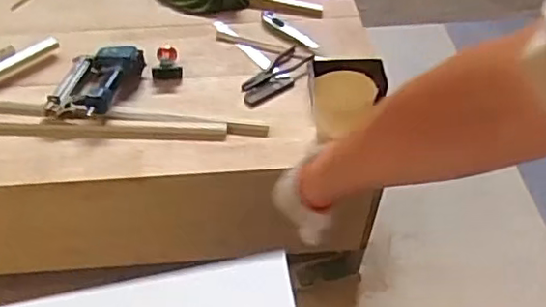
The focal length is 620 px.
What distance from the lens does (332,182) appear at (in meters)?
0.616

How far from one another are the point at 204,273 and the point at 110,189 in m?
0.418

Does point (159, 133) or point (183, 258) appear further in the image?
point (183, 258)

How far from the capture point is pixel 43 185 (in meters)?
1.252

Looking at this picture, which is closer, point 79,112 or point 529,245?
point 79,112

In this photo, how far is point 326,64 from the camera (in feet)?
4.771

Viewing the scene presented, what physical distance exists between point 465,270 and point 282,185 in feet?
3.771

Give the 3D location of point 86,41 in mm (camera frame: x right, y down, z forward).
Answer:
(-491, -295, 1594)

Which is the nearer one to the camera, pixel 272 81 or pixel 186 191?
pixel 186 191

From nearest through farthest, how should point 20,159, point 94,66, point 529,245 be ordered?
point 20,159 < point 94,66 < point 529,245

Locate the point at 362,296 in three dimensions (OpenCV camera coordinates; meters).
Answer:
(0.245, 0.393, 1.716)

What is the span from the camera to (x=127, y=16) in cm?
166.3

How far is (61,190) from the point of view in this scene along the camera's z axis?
1.269m

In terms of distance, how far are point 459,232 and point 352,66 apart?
58.2cm

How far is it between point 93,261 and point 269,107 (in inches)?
22.14

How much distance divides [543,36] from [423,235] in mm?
1432

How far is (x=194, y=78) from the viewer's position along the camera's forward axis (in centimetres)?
150.8

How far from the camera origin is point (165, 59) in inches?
60.05

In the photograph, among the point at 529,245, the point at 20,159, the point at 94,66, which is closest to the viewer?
the point at 20,159

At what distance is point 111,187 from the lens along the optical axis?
128.1cm

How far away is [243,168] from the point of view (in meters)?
1.305

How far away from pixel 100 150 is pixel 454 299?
1042mm

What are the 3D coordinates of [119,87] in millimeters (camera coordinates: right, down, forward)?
(-360, -154, 1425)
